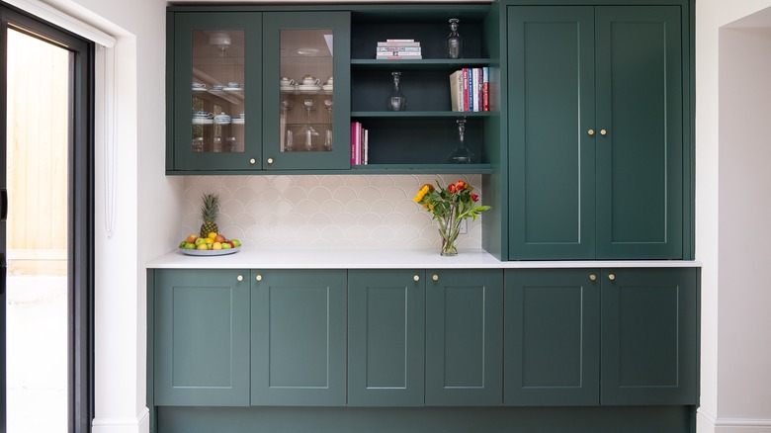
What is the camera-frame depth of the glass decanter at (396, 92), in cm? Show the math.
Edges: (397, 71), (397, 111)
Physical span across the line of sight ≈ 23.1 cm
Span in pixels = 111 − 71 = 40 px
Focal length ≈ 550 px
Depth = focal length × physical span / span in pixels = 550 × 23.1 / 40 = 317.6 cm
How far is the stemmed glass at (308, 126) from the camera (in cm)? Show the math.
Edges: (311, 98), (311, 150)
Physical span across the line of sight ≈ 29.3 cm
Span in pixels = 150 − 98 = 52 px
Depth = focal length × physical span / span in pixels = 550 × 29.3 / 52 = 309.9 cm
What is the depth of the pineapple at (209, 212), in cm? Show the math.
Edges: (208, 193), (207, 236)
Physical span across the line of sight ≈ 26.0 cm
Span in pixels = √((208 − 207)² + (236 − 193)²) = 43 px
Depth = focal length × physical span / span in pixels = 550 × 26.0 / 43 = 332.6 cm
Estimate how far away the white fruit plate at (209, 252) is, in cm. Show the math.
Edges: (179, 252), (240, 250)
Physical span across the line of sight ≈ 33.4 cm
Span in pixels = √((240 − 179)² + (252 − 250)²) = 61 px
Depth = focal length × physical span / span in pixels = 550 × 33.4 / 61 = 301.1 cm
